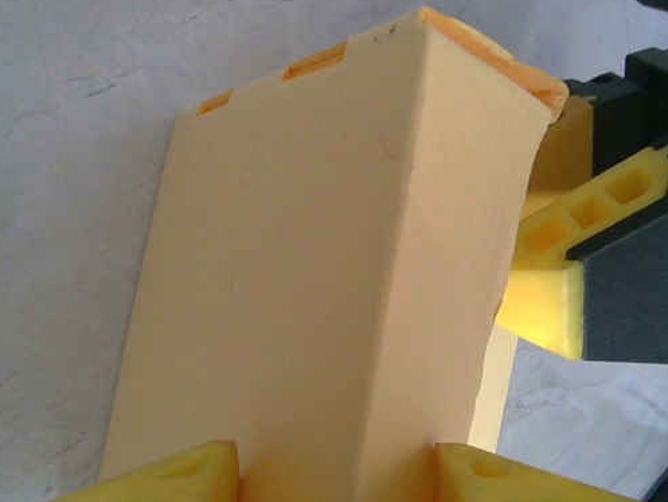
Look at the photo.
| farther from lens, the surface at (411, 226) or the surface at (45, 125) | the surface at (45, 125) |
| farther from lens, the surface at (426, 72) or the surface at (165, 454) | the surface at (165, 454) |
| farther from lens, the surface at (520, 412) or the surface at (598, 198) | the surface at (520, 412) |
